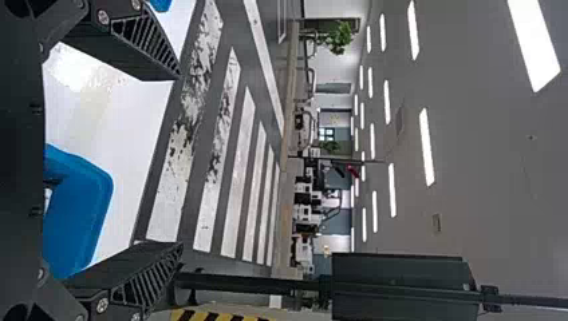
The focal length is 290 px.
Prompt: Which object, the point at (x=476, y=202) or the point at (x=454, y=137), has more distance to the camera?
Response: the point at (x=454, y=137)

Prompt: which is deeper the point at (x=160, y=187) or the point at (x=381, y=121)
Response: the point at (x=381, y=121)

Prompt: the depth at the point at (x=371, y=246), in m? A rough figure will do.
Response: 9.2 meters

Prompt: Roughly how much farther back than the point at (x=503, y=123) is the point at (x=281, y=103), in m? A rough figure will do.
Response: 4.6 meters

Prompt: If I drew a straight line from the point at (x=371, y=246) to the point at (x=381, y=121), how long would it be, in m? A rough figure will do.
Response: 3.9 meters

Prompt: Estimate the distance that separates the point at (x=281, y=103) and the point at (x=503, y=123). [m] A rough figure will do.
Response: 5.2 meters

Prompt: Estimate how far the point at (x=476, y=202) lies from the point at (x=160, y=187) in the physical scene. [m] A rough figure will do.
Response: 3.1 meters

